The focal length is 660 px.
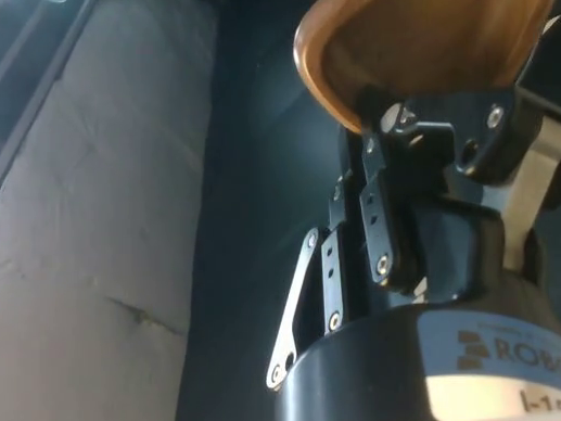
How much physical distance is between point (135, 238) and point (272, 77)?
1146mm

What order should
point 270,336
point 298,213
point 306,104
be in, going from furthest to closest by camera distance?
point 306,104 → point 298,213 → point 270,336

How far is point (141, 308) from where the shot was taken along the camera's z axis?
94.02 inches

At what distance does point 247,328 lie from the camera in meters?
2.171

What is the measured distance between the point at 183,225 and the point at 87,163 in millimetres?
478

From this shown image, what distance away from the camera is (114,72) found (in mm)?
3423

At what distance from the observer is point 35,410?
186.3 cm

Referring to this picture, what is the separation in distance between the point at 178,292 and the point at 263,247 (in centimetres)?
42.5

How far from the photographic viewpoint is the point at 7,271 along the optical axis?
213.3cm

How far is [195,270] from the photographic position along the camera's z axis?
9.079ft

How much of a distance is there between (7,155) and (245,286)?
3.401 feet

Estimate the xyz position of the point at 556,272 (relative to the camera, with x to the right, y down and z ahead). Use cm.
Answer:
(50.5, 11.4, 120.6)

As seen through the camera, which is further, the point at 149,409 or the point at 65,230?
the point at 65,230

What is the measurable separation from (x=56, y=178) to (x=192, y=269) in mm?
641

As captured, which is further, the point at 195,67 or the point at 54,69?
the point at 195,67

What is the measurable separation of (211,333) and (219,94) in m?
1.878

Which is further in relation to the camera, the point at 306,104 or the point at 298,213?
the point at 306,104

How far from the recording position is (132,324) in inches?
90.89

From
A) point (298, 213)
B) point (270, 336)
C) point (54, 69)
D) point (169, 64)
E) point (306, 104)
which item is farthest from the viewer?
point (169, 64)

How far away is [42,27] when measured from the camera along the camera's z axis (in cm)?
331.7

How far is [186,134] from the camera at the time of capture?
3.465 meters

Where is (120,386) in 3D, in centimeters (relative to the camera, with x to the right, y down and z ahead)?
(-50.3, 55.8, 210.5)

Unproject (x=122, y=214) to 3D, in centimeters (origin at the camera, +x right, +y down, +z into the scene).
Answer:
(-63.9, 1.5, 268.1)
